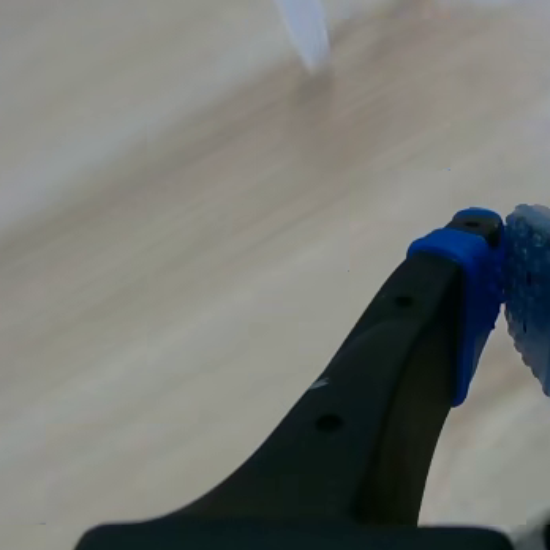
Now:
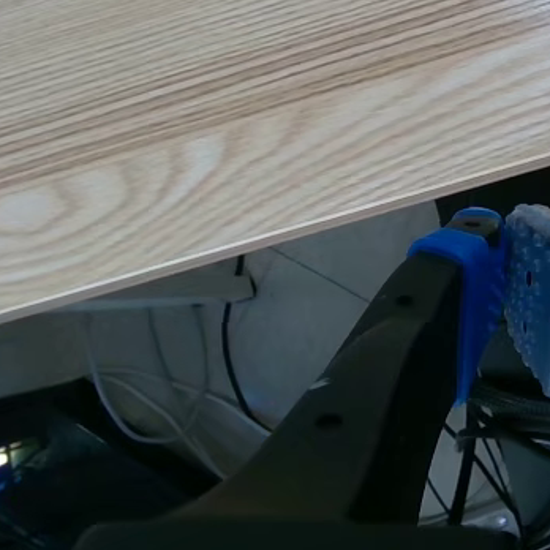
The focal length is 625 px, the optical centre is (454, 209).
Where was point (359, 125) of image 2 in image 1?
[509, 442]
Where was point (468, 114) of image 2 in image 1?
out of view
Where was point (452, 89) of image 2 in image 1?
out of view
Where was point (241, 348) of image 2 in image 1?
out of view
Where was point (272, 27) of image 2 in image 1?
hidden
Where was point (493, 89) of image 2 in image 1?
out of view
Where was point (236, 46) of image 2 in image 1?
hidden
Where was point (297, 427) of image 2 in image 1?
on the gripper
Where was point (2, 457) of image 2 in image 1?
out of view
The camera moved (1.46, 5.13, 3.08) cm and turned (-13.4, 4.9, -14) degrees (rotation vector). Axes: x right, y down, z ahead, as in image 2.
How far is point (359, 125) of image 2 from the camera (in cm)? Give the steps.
Match in image 1: (509, 442)
Lens distortion: small
Corrected for the turn = (509, 442) rotated by (13.4, -4.9, 14) degrees = (417, 287)
Disparity in y = 287 - 125 = 162 px
Pixels from centre = 287 - 209 = 78 px
Depth = (focal length * move down - pixels from centre * move ahead) / disparity = (625 * 5.13 - 78 * 3.08) / 162 = (3206.25 - 240.24) / 162 = 2966.01 / 162 = 18.3 cm
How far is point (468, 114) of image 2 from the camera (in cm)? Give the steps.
Match in image 1: out of view, so can't triangulate
Estimated depth: about 17.8 cm
